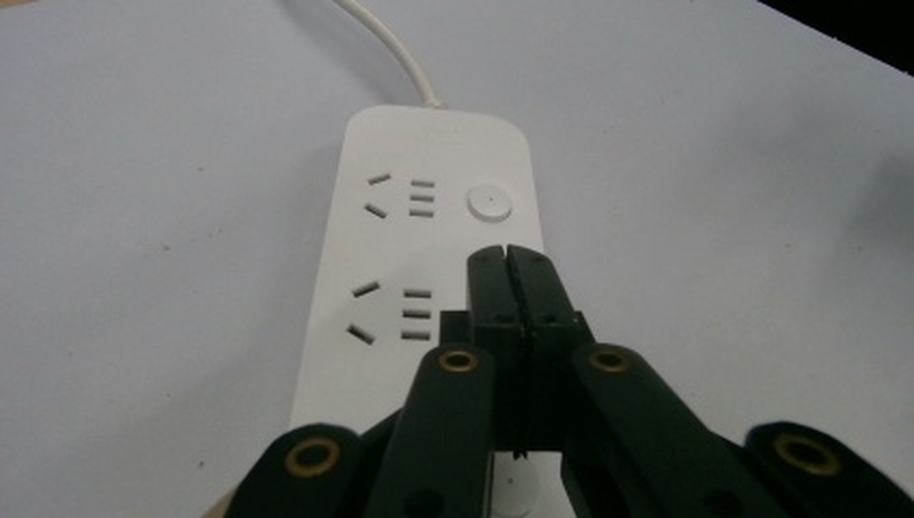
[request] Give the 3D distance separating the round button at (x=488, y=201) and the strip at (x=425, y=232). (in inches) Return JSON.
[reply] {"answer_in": 0.9}
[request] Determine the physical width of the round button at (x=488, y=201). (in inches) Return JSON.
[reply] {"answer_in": 0.6}
